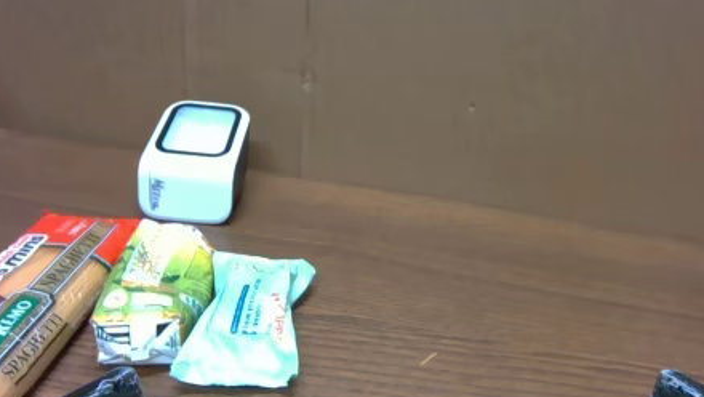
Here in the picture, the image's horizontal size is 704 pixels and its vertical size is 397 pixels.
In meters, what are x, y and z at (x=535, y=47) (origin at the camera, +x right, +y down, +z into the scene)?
(0.198, -0.163, 0.546)

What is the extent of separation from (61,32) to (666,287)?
0.737 m

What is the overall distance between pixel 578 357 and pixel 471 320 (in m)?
0.086

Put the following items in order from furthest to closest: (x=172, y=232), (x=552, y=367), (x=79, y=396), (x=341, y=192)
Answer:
(x=341, y=192), (x=172, y=232), (x=552, y=367), (x=79, y=396)

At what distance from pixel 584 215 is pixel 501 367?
0.315m

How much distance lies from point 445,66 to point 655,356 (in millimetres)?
356

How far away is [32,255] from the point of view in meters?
0.389

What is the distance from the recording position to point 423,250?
0.513m

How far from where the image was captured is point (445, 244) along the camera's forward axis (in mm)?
531

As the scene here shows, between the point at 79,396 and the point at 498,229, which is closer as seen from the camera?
the point at 79,396

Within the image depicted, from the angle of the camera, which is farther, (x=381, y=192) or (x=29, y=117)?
(x=29, y=117)

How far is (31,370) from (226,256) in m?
0.150

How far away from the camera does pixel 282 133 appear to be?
645 mm

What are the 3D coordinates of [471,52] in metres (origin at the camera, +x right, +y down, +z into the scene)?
(0.132, -0.160, 0.562)

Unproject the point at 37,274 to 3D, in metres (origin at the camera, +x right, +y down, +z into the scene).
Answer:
(-0.214, 0.052, 0.371)

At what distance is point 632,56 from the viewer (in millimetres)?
530

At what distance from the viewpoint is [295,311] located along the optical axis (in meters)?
0.411

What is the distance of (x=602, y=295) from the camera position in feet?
1.530

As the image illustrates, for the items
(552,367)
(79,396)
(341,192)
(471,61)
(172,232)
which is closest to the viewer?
(79,396)

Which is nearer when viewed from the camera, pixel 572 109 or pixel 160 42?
pixel 572 109

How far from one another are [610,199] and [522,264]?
176 millimetres

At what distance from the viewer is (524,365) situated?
37.2cm

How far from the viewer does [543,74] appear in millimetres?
556
